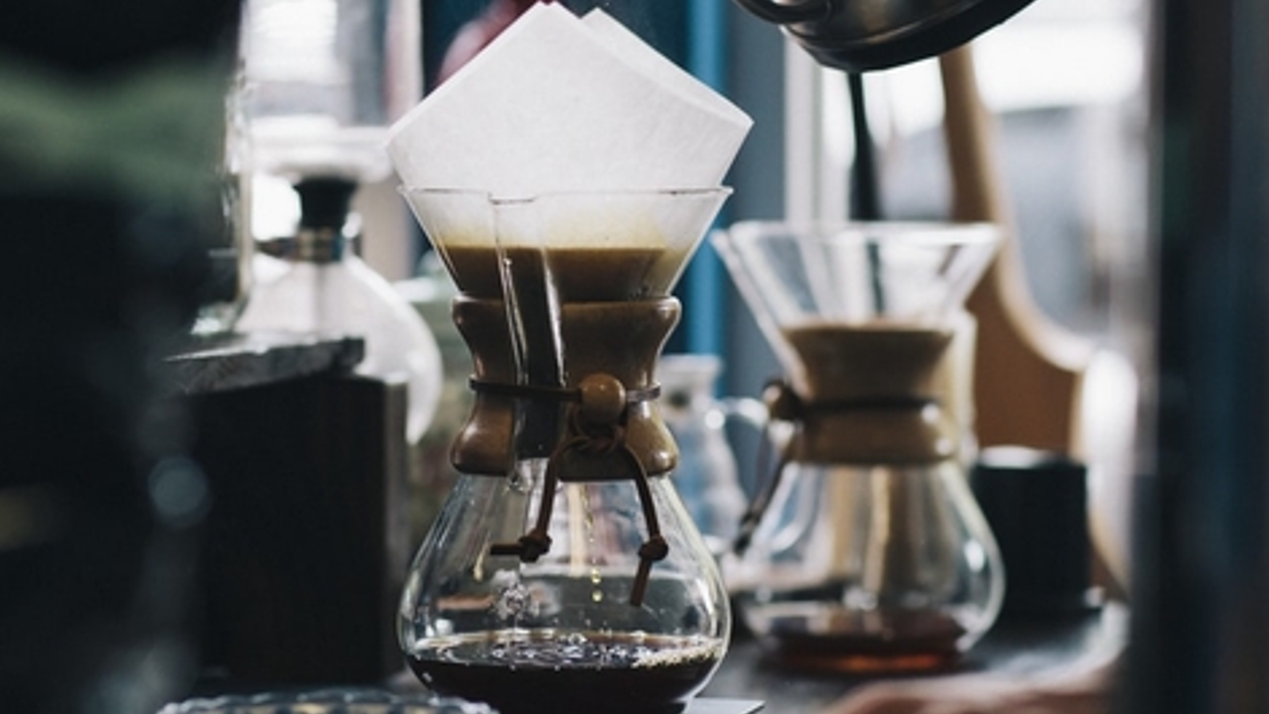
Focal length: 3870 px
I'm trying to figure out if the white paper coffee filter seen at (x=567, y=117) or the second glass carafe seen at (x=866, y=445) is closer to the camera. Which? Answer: The white paper coffee filter, I think.
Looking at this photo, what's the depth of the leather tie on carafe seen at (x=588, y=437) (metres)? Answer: About 1.530 m.
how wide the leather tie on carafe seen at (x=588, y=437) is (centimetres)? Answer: That'd be about 8.9 cm.
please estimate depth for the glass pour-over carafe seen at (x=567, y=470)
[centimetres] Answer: The glass pour-over carafe seen at (x=567, y=470) sits about 153.9 cm away.
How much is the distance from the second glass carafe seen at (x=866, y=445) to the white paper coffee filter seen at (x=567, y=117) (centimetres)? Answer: I'd say 37.8 cm.
